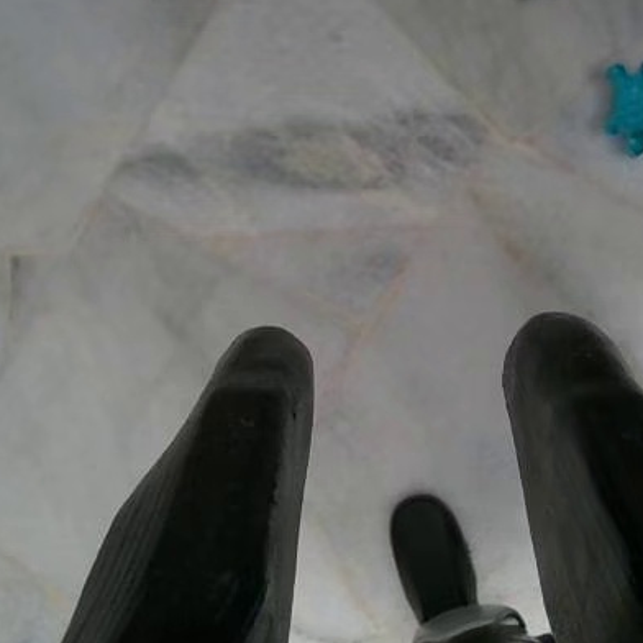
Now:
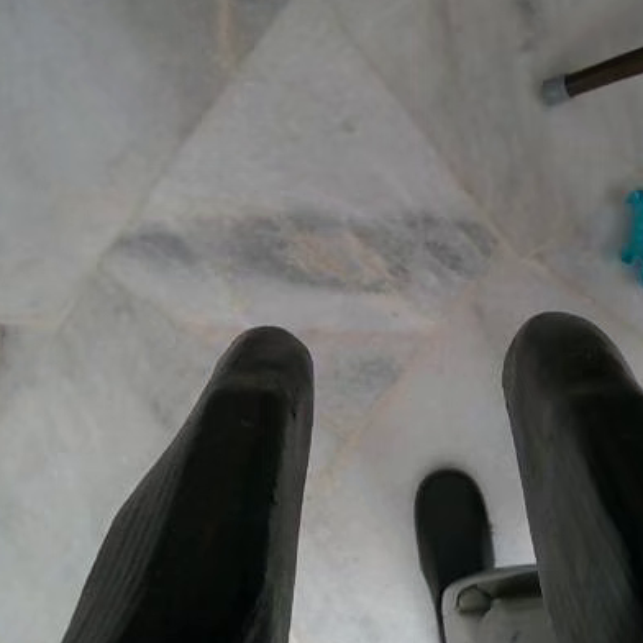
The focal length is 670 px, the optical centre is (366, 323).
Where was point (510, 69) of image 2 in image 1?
out of view
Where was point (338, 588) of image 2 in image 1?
[363, 477]
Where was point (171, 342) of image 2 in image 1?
[180, 255]
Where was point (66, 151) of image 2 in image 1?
[65, 85]
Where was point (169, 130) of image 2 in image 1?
[164, 56]
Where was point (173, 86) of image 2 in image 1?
[164, 14]
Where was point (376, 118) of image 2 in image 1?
[361, 26]
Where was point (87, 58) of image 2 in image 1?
out of view
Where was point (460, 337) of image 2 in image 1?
[460, 223]
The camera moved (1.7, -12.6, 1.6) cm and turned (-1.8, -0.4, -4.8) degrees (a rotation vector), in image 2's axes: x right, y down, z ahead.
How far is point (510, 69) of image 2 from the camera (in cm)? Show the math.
Same point in image 1: out of view, so can't triangulate
Estimated depth ≈ 65.2 cm
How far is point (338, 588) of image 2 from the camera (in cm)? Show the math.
Same point in image 1: (363, 477)
Lens distortion: small
Corrected for the turn = (363, 477) rotated by (1.8, 0.4, 4.8) degrees = (356, 454)
Parallax in y = 454 − 588 = -134 px
Pixels from centre = 454 − 323 = 131 px
Depth = (focal length × move down − pixels from centre × move ahead) / parallax = (670 × (-12.6) − 131 × 1.6) / (-134) = (-8442 − 209.6) / (-134) = -8651.6 / (-134) = 64.6 cm
